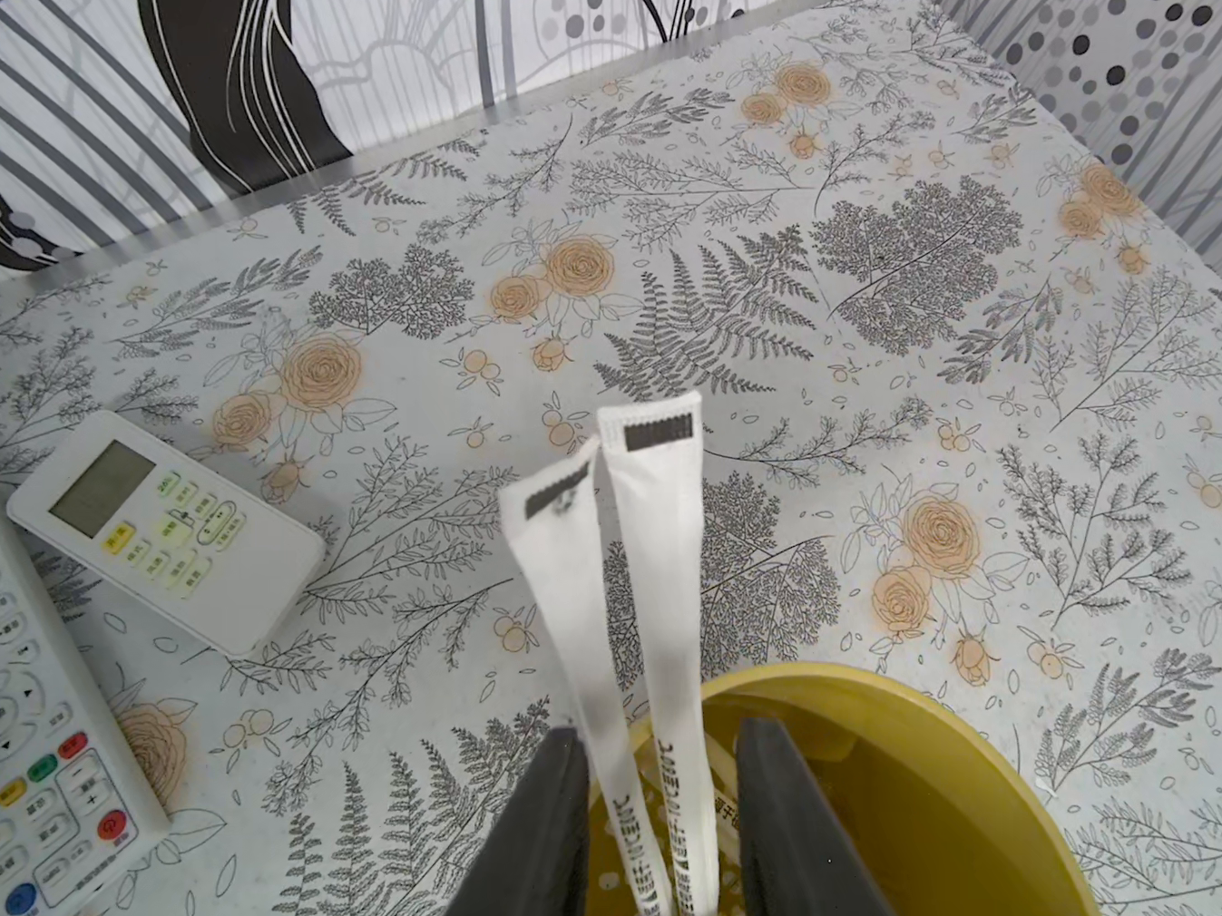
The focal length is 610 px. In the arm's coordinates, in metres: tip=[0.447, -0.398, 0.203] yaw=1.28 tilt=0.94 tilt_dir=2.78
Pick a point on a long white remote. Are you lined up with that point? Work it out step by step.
Long white remote: at (49, 800)
Where the gripper would land if it went straight down: (619, 739)
Gap right in the image ≈ -0.206 m
Gap up in the image ≈ -0.016 m
Image right, in the arm's axes = (cos(yaw), sin(yaw)) = (cos(1.28), sin(1.28)) = (0.287, 0.958)
Image up, in the arm's axes = (-sin(yaw), cos(yaw)) = (-0.958, 0.287)
Move = gap right × image right + gap up × image up = -0.206 × (0.287, 0.958) + (-0.016) × (-0.958, 0.287) = (-0.044, -0.202) m
Goal = tip + move = (0.447, -0.398) + (-0.044, -0.202) = (0.403, -0.600) m
Length of the move = √((-0.044)² + (-0.202)²) = 0.207 m
Lined up (within 0.02 m)? 0.207 ≥ 0.02, so no
